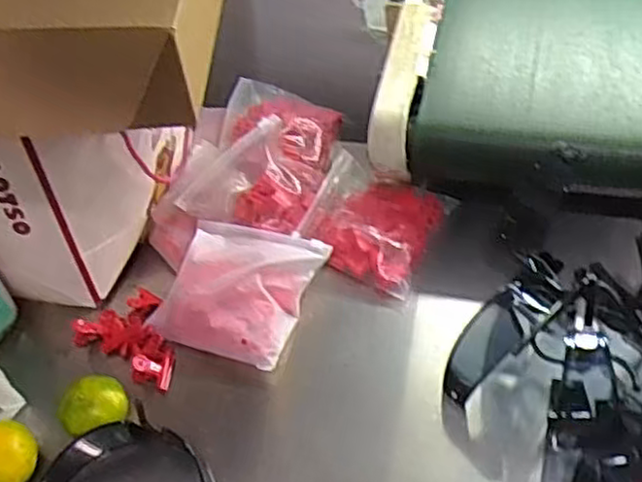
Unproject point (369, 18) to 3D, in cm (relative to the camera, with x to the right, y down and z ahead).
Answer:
(6.6, -30.1, 97.6)

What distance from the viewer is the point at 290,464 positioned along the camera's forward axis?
0.588 metres

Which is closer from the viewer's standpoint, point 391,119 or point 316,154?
point 391,119

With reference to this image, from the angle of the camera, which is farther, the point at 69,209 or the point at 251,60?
the point at 251,60

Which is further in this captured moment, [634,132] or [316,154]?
[316,154]

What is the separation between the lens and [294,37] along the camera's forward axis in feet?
3.365

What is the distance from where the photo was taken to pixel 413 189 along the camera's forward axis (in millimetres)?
762

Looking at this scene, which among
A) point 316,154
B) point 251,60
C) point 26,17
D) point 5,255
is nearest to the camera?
point 26,17

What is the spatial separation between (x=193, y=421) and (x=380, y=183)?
310 millimetres

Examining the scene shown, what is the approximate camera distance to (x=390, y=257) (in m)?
0.698

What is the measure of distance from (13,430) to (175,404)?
5.08 inches

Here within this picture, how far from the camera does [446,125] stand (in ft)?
2.270

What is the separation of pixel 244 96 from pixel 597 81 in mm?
409

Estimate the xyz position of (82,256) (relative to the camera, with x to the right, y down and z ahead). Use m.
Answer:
(-0.225, 0.014, 0.694)

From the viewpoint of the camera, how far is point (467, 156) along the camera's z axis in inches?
26.67

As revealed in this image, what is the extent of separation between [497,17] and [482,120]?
5.91 inches

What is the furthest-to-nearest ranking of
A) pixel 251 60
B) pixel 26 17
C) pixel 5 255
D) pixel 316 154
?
pixel 251 60, pixel 316 154, pixel 5 255, pixel 26 17

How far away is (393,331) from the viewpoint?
26.04 inches

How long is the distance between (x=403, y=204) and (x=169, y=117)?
0.908 feet

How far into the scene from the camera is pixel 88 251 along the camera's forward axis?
70.3 cm

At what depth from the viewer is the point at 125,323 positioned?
2.312ft

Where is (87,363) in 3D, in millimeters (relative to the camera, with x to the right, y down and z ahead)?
(-220, 116, 695)

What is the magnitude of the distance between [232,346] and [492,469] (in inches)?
10.49
